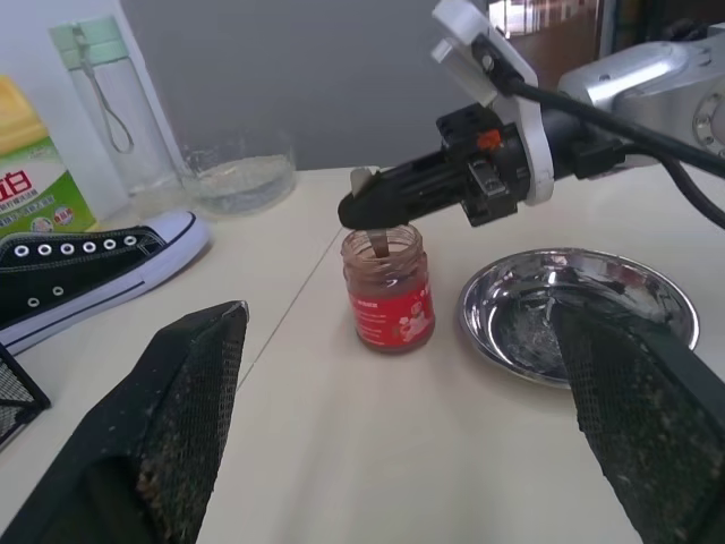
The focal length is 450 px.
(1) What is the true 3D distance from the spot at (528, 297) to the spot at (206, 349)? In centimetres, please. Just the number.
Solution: 28.3
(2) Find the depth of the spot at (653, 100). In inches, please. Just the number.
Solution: 8.0
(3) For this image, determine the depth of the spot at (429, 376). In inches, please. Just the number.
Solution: 11.3
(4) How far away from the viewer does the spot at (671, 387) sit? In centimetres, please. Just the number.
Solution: 6.3
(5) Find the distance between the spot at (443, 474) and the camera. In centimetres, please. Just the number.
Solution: 23.0
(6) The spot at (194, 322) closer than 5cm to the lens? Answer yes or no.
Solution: no
